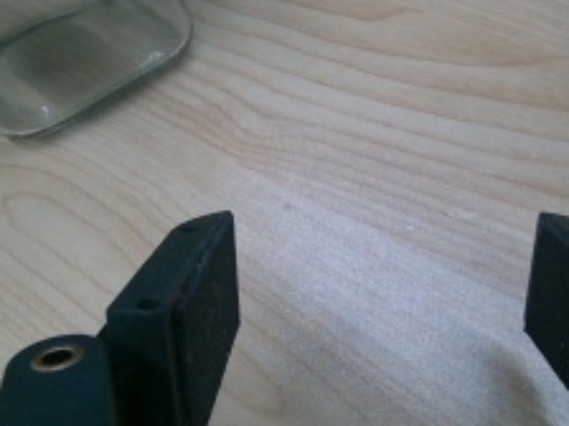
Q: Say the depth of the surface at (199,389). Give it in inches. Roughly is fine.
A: about 3 in
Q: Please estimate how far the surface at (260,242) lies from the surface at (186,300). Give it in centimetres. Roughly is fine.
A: about 7 cm
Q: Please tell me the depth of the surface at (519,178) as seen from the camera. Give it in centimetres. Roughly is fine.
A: about 14 cm
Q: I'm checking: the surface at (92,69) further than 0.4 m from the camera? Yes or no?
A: no
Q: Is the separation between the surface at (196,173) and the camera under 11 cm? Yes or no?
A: no
